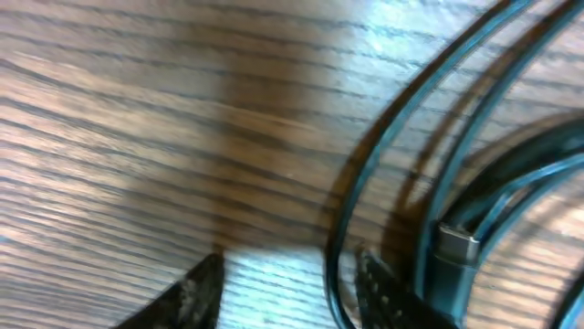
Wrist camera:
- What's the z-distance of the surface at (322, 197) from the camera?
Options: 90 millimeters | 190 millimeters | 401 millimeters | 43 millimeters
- 90 millimeters
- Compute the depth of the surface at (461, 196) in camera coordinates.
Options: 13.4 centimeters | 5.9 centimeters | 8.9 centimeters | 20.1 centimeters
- 8.9 centimeters
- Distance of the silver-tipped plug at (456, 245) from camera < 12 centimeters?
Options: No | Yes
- Yes
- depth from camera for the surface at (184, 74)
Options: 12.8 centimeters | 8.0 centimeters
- 8.0 centimeters
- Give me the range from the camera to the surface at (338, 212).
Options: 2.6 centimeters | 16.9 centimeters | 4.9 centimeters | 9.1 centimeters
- 9.1 centimeters
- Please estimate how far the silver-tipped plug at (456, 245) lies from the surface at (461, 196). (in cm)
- 1.5 centimeters.
